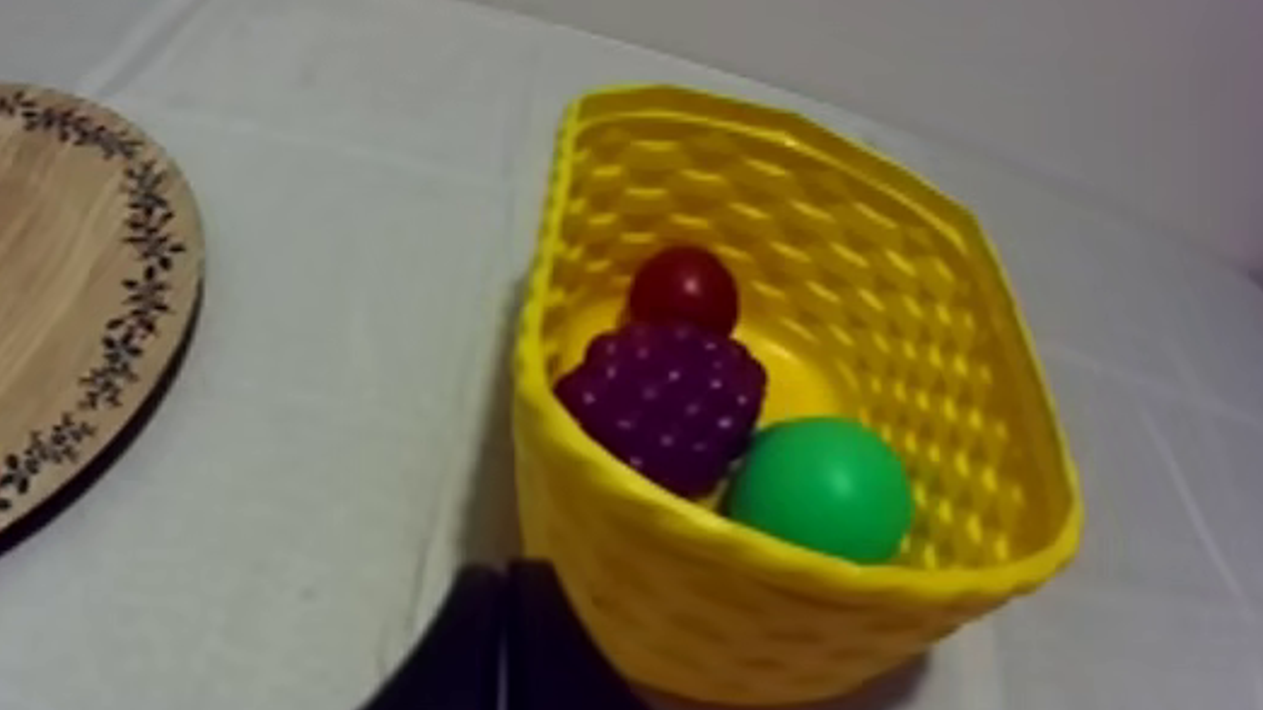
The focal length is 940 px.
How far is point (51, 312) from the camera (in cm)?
33.5
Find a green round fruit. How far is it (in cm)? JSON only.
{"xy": [817, 489], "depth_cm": 30.9}
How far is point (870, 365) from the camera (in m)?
0.393
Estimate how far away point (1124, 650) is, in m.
0.350
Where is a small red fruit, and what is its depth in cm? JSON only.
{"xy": [682, 288], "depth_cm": 37.4}
